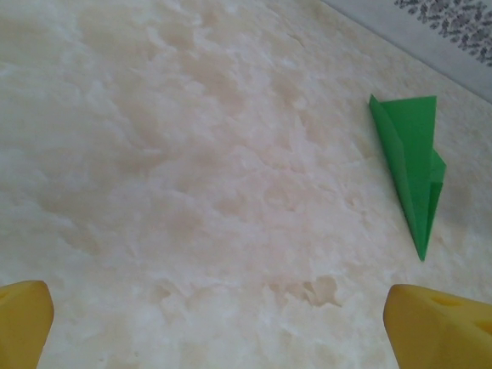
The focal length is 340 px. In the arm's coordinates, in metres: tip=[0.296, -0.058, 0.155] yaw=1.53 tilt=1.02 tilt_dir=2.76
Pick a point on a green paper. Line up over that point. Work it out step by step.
Green paper: at (404, 122)
Where the gripper would land: (103, 326)
Offset right in the image ≈ 0.305 m
Offset up in the image ≈ 0.234 m
Image right, in the arm's axes = (cos(yaw), sin(yaw)) = (cos(1.53), sin(1.53)) = (0.041, 0.999)
Image up, in the arm's axes = (-sin(yaw), cos(yaw)) = (-0.999, 0.041)
Move = offset right · image right + offset up · image up = 0.305 · (0.041, 0.999) + 0.234 · (-0.999, 0.041) = (-0.221, 0.314) m
New position = tip + move = (0.296, -0.058) + (-0.221, 0.314) = (0.075, 0.256) m
Length of the move = √((-0.221)² + 0.314²) = 0.384 m
Lined up before the move (within 0.02 m)? 0.384 ≥ 0.02, so no
